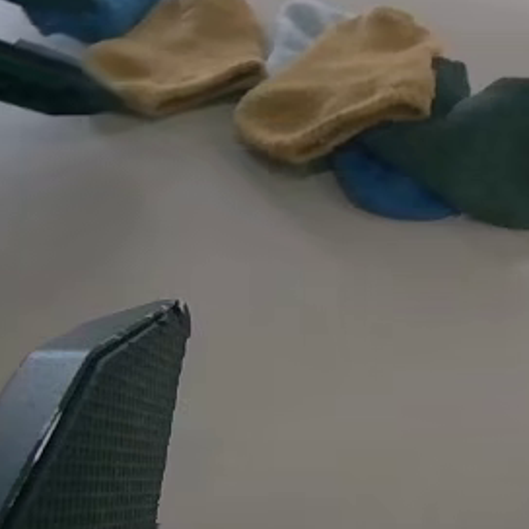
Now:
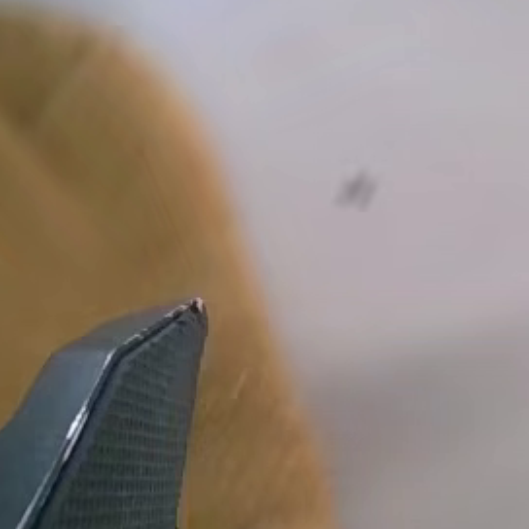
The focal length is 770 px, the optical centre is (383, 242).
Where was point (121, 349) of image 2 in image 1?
on the gripper
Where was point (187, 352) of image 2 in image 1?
on the gripper
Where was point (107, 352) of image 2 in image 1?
on the gripper
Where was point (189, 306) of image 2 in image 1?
on the gripper
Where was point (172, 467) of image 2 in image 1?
on the gripper
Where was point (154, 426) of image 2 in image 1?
on the gripper
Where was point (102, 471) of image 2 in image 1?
on the gripper
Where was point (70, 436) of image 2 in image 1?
on the gripper
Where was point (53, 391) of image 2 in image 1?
on the gripper
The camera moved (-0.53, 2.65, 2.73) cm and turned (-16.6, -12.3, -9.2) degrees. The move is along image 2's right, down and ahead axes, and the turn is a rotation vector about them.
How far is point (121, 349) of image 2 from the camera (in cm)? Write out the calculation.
In image 1: it moves with the camera, so can't triangulate
Depth: about 7.8 cm
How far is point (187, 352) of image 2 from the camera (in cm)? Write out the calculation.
In image 1: it moves with the camera, so can't triangulate
Depth: about 9.8 cm
